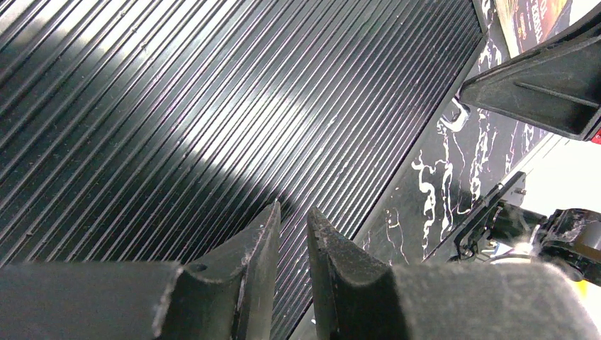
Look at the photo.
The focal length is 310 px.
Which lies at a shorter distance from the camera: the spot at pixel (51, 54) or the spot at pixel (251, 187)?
Of the spot at pixel (251, 187) and the spot at pixel (51, 54), the one nearer the lens is the spot at pixel (51, 54).
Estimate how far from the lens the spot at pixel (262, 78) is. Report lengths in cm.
The spot at pixel (262, 78) lies at roughly 13.0 cm from the camera.
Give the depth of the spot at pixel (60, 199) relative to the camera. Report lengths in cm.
The photo places the spot at pixel (60, 199) at a depth of 10.3 cm.
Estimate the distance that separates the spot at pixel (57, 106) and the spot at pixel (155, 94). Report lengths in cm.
The direct distance between the spot at pixel (57, 106) and the spot at pixel (155, 94) works out to 3.0 cm.
